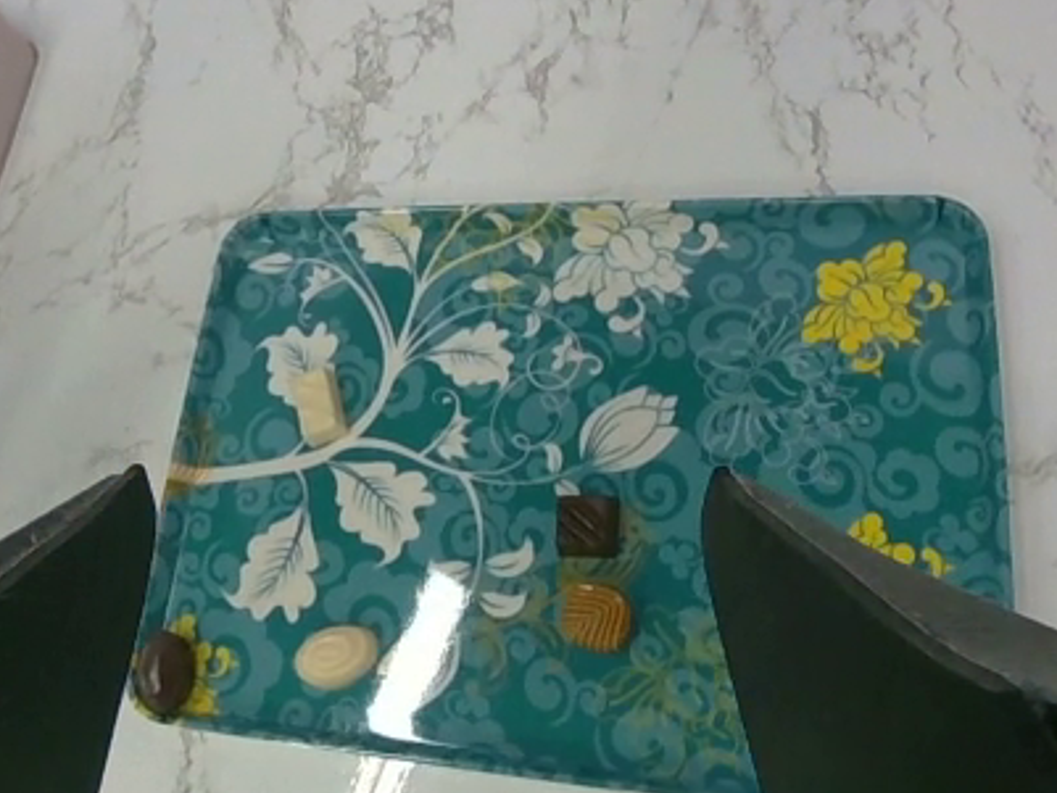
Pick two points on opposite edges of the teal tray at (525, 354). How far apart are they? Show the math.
True size: about 26.6 cm
Edge pixels: (571, 205), (579, 780)
Size in pixels = sqrt((579 - 571)^2 + (780 - 205)^2) = 575 px
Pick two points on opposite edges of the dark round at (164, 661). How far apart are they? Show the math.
True size: about 3.8 cm
Edge pixels: (164, 630), (164, 715)
Size in pixels = 715 - 630 = 85 px
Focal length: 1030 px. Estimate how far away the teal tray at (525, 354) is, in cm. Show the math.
Depth = focal length * true size / size in pixels = 1030 * 26.6 / 575 = 47.6 cm
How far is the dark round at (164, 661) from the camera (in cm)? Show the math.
Depth = focal length * true size / size in pixels = 1030 * 3.8 / 85 = 46.0 cm
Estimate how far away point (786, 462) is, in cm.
44.4
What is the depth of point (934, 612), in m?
0.09
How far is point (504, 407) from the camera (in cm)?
49.0
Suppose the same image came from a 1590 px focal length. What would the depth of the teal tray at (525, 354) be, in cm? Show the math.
Depth = focal length * true size / size in pixels = 1590 * 26.6 / 575 = 73.6 cm
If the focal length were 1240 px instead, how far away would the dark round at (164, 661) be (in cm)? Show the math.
Depth = focal length * true size / size in pixels = 1240 * 3.8 / 85 = 55.4 cm
